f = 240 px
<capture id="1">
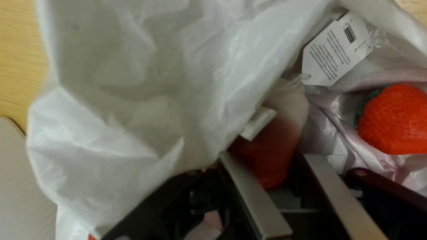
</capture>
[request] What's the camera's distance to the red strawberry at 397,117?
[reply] 13.7 centimeters
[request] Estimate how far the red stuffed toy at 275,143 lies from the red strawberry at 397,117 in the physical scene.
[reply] 7.1 centimeters
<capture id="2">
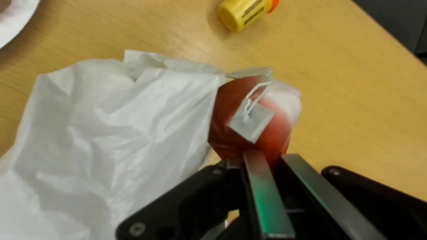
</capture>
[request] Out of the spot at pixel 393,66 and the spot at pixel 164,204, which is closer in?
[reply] the spot at pixel 164,204
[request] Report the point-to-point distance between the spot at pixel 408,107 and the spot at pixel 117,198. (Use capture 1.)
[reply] 15.9 centimeters
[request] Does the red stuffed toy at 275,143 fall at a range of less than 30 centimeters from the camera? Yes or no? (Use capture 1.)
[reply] yes
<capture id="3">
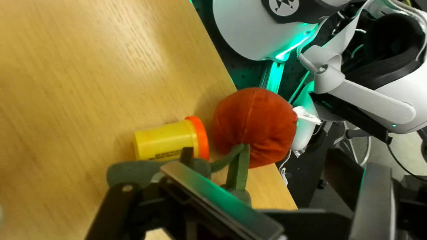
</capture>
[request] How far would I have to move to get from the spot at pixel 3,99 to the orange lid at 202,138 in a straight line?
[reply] 14.9 centimeters
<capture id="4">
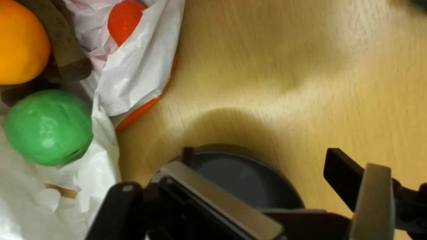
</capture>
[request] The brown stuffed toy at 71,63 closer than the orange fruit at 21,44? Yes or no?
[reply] no
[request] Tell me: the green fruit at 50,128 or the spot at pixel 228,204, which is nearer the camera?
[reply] the spot at pixel 228,204
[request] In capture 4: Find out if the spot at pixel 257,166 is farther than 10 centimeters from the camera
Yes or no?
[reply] yes
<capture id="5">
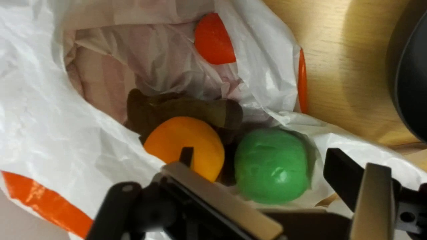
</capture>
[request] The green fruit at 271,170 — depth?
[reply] 22.7 centimeters
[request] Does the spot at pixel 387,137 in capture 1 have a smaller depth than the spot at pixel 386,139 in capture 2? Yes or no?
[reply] yes
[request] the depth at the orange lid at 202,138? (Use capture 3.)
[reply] 20.5 centimeters
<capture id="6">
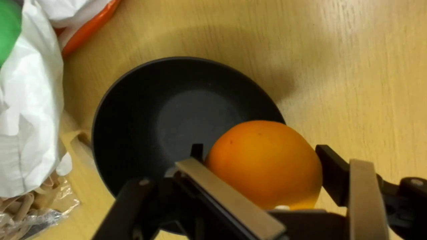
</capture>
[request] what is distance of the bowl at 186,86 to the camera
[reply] 24.8 centimeters
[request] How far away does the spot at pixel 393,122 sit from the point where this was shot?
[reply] 24.6 centimeters
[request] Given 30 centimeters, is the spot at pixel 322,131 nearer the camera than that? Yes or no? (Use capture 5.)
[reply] yes
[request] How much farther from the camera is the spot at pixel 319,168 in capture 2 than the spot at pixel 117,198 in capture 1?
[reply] 25.7 centimeters
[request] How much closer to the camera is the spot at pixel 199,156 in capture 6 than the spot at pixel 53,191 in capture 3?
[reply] 4.7 centimeters
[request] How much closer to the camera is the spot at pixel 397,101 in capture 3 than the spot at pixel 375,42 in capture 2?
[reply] 7.4 centimeters
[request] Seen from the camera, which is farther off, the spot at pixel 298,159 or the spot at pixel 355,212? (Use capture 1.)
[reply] the spot at pixel 298,159
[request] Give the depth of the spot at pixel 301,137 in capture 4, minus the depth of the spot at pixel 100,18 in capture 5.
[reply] 5.3 centimeters
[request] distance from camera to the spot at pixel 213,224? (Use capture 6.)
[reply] 9.2 centimeters
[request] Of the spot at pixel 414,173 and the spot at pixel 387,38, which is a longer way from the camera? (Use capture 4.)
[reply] the spot at pixel 414,173
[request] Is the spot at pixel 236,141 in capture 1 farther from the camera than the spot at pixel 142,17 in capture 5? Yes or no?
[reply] no
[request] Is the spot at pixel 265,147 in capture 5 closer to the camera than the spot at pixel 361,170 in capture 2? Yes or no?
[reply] yes
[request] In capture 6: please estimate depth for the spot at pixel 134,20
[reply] 23.9 centimeters
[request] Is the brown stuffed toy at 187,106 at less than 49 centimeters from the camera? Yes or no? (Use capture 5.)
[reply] yes
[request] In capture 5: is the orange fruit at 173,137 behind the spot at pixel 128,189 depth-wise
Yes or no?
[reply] yes
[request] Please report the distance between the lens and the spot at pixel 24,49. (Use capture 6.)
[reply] 17.8 centimeters
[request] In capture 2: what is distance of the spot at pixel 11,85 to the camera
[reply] 22.2 centimeters
